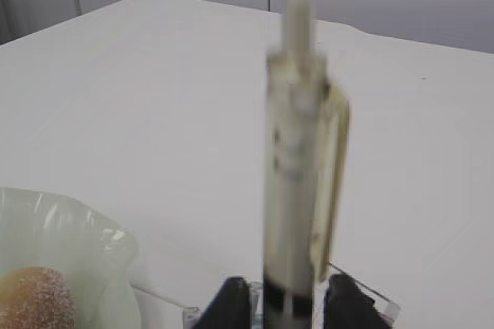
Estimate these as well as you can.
(1) In the robot's wrist image, does the tool tip move up or down to aim at the pen @ <294, 214>?
Solution: up
(2) Range to the pen @ <294, 214>? [inches] No need to be exact. Write numbers in words.
Solution: four inches
